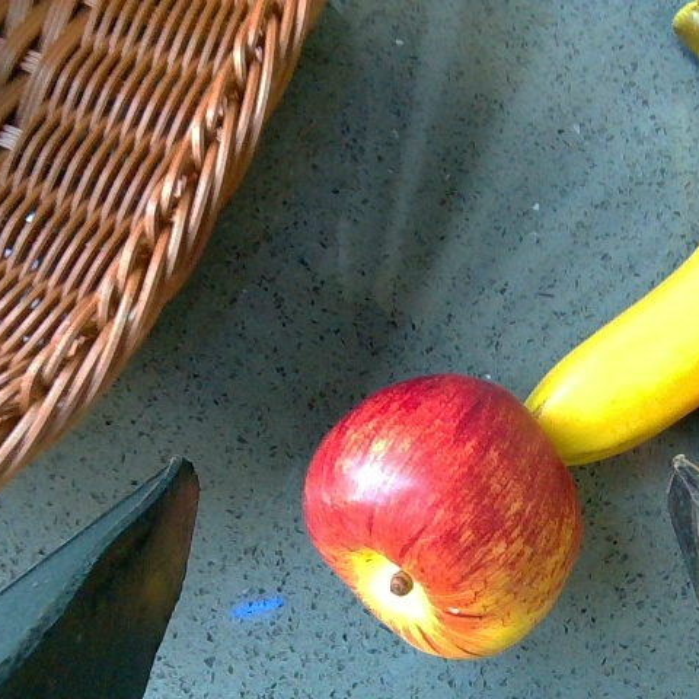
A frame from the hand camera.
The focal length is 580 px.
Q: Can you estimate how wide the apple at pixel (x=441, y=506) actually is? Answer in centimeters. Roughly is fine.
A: 7 centimetres
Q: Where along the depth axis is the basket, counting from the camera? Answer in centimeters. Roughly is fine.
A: 21 centimetres
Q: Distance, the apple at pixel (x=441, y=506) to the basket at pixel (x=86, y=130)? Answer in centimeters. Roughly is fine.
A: 18 centimetres
